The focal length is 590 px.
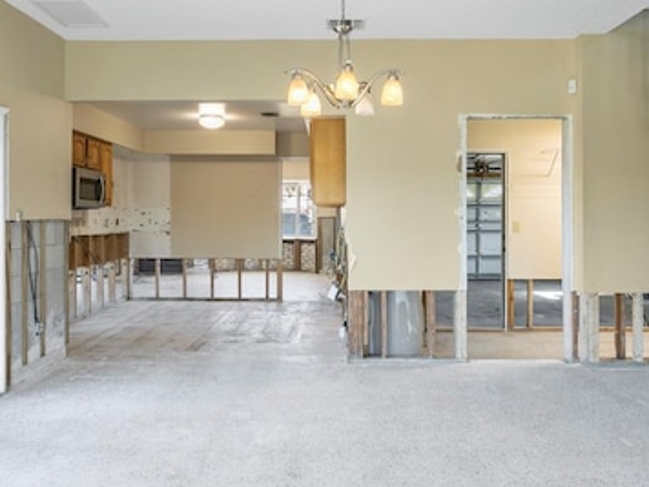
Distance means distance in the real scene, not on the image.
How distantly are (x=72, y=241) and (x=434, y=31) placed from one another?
454 centimetres

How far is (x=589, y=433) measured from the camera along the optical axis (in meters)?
3.40

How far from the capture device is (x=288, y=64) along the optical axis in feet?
16.0

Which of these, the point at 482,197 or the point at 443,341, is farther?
the point at 482,197

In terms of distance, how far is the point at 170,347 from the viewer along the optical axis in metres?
5.51

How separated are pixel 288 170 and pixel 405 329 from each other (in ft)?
24.9

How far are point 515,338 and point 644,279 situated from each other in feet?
5.41

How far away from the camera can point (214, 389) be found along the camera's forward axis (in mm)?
4215

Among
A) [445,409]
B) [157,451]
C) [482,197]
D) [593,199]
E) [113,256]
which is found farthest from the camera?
[482,197]

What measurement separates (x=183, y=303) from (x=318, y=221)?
180 inches

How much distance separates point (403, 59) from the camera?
15.8ft

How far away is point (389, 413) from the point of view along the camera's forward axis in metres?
3.75

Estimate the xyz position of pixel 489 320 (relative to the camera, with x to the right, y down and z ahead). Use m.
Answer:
(2.01, 0.92, 7.20)

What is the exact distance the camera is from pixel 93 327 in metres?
6.44

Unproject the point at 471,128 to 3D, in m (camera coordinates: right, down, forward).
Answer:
(1.66, -1.30, 6.51)

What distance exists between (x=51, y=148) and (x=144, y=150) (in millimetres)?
3131

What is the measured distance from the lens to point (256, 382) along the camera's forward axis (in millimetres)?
4395

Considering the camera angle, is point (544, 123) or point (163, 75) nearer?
point (163, 75)

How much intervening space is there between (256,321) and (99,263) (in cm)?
231

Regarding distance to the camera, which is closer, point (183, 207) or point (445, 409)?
point (445, 409)

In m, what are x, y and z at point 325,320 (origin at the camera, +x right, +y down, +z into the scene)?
(0.01, 0.87, 6.84)

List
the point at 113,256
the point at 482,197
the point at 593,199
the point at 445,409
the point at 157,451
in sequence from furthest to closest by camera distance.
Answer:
the point at 482,197 → the point at 113,256 → the point at 593,199 → the point at 445,409 → the point at 157,451

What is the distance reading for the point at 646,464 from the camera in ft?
9.75
